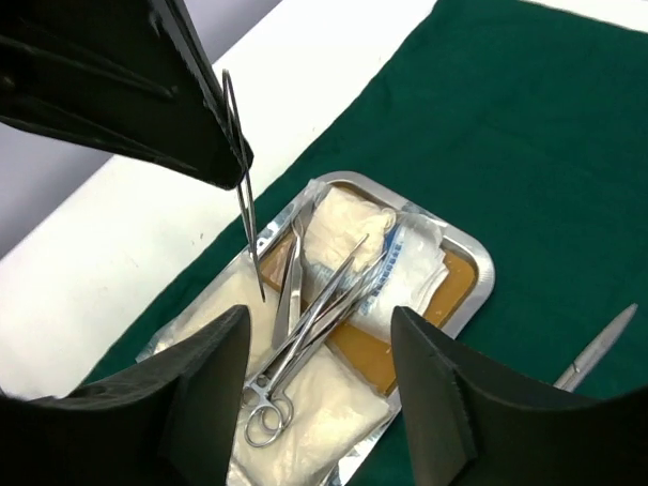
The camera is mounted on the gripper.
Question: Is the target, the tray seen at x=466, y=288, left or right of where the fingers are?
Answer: Right

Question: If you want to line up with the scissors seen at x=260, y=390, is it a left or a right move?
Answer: Left

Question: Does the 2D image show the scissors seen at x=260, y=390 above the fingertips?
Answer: No

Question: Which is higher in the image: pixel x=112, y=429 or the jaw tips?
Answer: The jaw tips

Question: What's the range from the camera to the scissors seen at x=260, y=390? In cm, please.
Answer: Around 31.4 cm

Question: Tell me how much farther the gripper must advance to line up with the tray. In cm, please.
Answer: Around 10.9 cm

